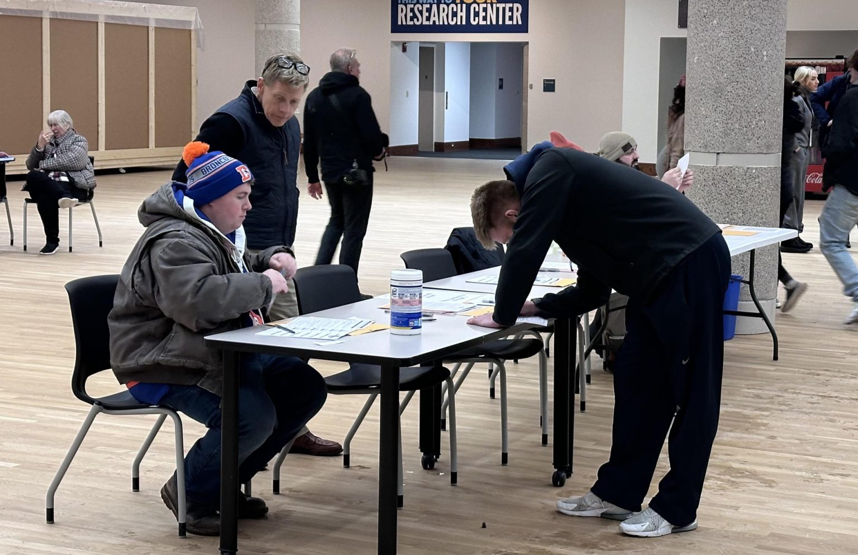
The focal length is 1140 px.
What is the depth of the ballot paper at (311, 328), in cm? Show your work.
Edges: (266, 325), (379, 328)
True span: about 35.5 cm
Span in pixels = sqrt((379 - 266)^2 + (328 - 325)^2) = 113 px
Distance from the camera = focal length * true span / span in pixels = 1140 * 35.5 / 113 = 358.1 cm
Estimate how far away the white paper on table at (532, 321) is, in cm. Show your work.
Edges: (517, 318), (548, 322)
True span: about 10.3 cm
Span in pixels = sqrt((548 - 517)^2 + (322 - 318)^2) = 31 px
Distance from the camera = focal length * true span / span in pixels = 1140 * 10.3 / 31 = 378.8 cm
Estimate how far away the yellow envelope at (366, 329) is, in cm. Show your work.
Edges: (347, 334), (389, 326)
True span: about 13.3 cm
Span in pixels = sqrt((389 - 347)^2 + (334 - 326)^2) = 43 px
Distance from the camera = focal length * true span / span in pixels = 1140 * 13.3 / 43 = 352.6 cm
